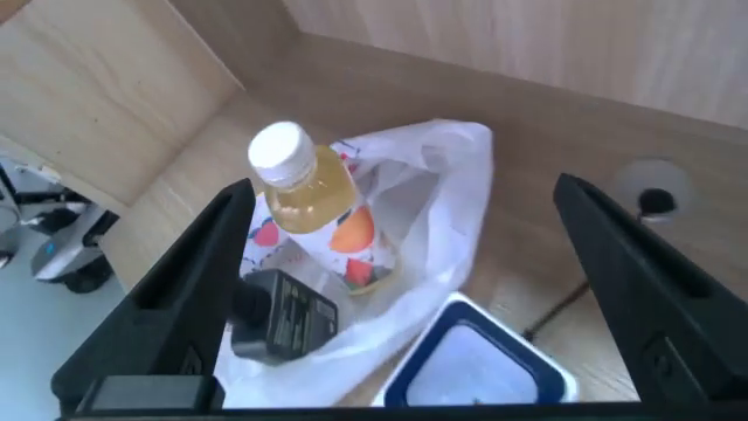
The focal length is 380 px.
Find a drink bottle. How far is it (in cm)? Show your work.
Position in the image: (306, 181)
Edges: (284, 228), (355, 186)
Size in pixels = sqrt((355 - 284)**2 + (228 - 186)**2) = 82 px
True size ~ 5.7 cm
Distance from the camera = focal length * true size / size in pixels = 380 * 5.7 / 82 = 26.4 cm
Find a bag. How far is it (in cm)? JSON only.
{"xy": [450, 164], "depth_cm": 35.1}
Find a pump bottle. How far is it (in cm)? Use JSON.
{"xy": [288, 316], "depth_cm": 28.6}
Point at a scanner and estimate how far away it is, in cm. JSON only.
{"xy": [479, 363], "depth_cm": 23.7}
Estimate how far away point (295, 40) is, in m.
0.66
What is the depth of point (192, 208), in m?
0.54
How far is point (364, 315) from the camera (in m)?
0.35
